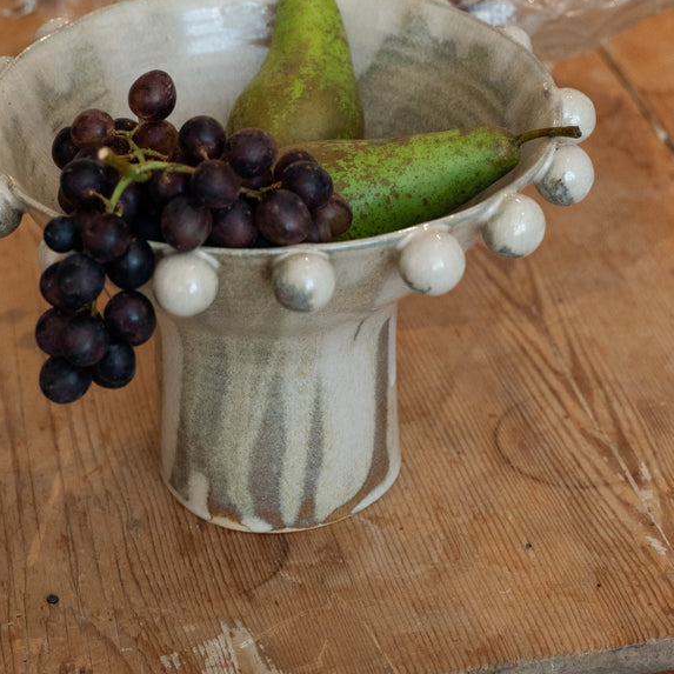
What is the distance between the green pear at (420,173) and the bunch of purple grapes at (162,208), measured point to point?
0.130 m
depth from camera for the bunch of purple grapes
0.739 m
the camera and the single grape at (72,281) more than 1 m apart? (yes/no)
no
What is the Euclidean distance between the single grape at (72,281) and the spot at (224,516)?
0.221 m
How far does the spot at (461,42) sit from the spot at (174,31)?
0.140 m
Depth of the green pear at (420,173) from the viewer?
0.810 m
